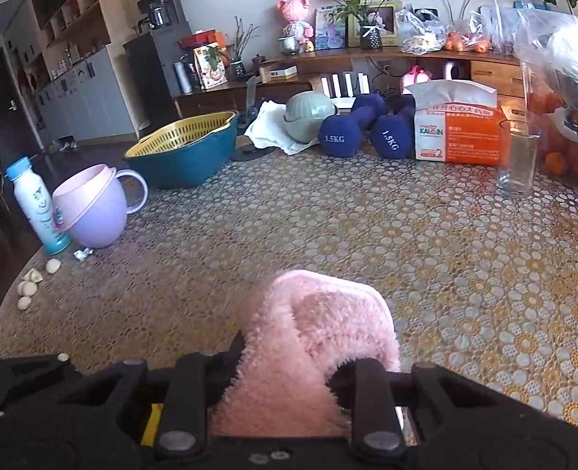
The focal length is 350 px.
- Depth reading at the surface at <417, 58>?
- 147.6 cm
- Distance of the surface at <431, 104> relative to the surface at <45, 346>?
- 55.1 cm
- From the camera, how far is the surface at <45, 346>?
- 29.2 cm
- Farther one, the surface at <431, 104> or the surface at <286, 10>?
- the surface at <286, 10>
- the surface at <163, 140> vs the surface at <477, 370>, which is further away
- the surface at <163, 140>
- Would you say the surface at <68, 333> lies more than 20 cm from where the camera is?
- yes
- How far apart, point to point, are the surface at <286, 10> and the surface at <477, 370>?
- 216.1 cm
